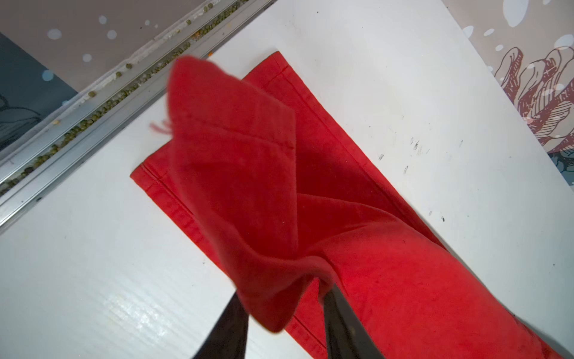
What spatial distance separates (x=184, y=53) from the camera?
0.234 m

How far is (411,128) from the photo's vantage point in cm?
26.6

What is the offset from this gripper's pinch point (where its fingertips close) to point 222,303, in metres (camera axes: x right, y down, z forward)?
(-0.054, 0.053, 0.080)

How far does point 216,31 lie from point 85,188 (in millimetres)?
207

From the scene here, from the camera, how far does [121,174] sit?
0.161 m

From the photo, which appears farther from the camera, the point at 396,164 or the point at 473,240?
the point at 473,240

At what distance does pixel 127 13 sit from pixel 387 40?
29.3 cm

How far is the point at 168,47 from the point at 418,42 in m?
0.329

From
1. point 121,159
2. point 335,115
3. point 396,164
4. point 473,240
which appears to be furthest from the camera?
point 473,240

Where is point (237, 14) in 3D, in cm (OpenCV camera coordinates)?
(-6.1, -18.9, 25.4)

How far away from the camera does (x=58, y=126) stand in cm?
19.1

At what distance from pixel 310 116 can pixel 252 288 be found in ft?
0.541

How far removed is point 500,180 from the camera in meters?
0.313

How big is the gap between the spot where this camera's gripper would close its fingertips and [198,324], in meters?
0.121

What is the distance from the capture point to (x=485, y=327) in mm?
250

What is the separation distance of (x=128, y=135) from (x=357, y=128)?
0.226 metres

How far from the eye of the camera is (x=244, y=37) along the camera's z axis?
20.6 centimetres

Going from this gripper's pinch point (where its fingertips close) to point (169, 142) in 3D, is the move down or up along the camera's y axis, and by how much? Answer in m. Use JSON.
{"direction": "up", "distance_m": 0.077}

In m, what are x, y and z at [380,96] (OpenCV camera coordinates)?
(0.119, -0.093, 0.255)

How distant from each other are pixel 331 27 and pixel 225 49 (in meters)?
0.132

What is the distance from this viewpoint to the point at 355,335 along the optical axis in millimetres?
64

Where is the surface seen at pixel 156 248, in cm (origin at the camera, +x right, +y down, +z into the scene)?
(-10.5, 5.5, 16.4)

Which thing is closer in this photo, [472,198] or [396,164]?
[396,164]

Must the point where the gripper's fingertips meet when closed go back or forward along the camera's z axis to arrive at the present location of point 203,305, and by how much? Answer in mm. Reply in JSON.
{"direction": "forward", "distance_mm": 76}

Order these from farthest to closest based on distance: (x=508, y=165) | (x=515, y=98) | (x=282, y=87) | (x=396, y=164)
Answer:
(x=515, y=98)
(x=508, y=165)
(x=396, y=164)
(x=282, y=87)

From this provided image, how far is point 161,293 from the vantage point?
0.530 ft

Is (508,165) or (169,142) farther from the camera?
(508,165)
